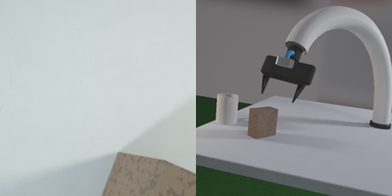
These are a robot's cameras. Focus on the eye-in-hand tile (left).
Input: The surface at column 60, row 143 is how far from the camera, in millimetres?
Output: 219 millimetres.
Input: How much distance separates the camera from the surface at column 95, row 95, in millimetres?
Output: 234 millimetres.
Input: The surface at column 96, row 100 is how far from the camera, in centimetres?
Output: 23.4 centimetres.
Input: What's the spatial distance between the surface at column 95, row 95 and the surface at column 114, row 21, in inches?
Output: 3.1 inches.
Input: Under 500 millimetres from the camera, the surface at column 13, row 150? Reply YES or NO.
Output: YES.
